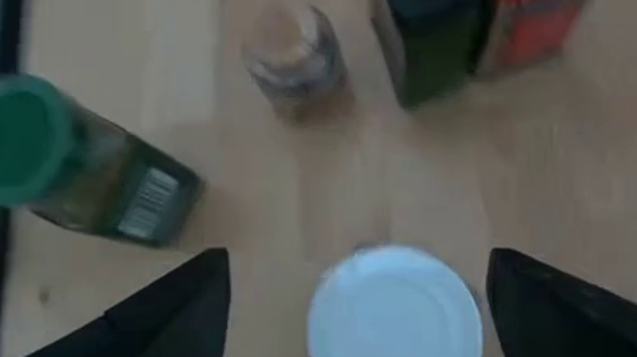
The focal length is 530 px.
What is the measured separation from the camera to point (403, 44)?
0.192m

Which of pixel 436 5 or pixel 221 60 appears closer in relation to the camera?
pixel 436 5

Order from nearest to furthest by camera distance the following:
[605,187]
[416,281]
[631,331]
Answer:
[631,331]
[416,281]
[605,187]

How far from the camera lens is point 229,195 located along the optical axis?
0.867 feet

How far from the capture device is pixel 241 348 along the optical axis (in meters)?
0.246

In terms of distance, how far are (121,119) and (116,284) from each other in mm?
89

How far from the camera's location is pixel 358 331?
135 mm

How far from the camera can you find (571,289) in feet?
0.280

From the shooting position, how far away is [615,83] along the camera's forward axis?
0.244 m

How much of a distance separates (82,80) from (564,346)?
287 millimetres

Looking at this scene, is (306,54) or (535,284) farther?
(306,54)

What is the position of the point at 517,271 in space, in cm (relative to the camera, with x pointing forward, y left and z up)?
(9.3, -3.5, -1.6)

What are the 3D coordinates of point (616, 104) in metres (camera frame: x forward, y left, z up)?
(0.242, -0.136, 0.034)

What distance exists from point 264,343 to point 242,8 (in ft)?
0.576

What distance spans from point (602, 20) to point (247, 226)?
0.196m

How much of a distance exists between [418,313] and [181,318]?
75mm

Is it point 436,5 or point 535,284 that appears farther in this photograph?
point 436,5

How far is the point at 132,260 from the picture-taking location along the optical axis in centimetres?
26.5

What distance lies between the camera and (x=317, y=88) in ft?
0.772

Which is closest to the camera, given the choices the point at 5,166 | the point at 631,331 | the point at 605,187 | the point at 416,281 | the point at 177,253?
the point at 631,331

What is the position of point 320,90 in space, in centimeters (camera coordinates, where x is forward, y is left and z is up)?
(23.9, -0.1, 4.0)

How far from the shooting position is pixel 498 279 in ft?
0.335

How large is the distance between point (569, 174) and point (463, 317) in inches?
5.33
